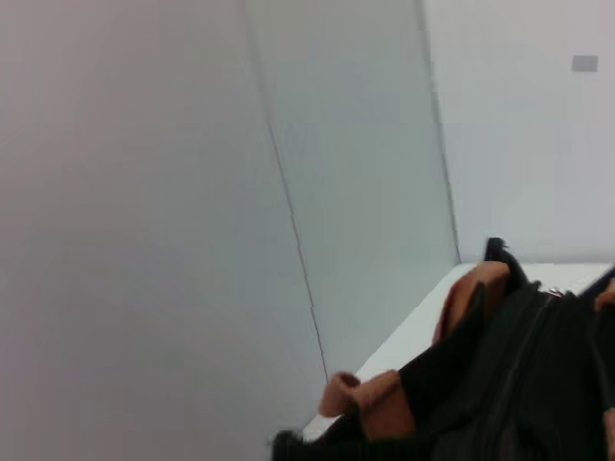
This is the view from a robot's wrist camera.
camera to the point at (552, 245) distance pls 81.6 cm
camera to the point at (298, 69) distance pls 56.2 cm
camera to the point at (416, 63) distance pls 78.6 cm
camera to the point at (235, 290) distance pls 48.6 cm
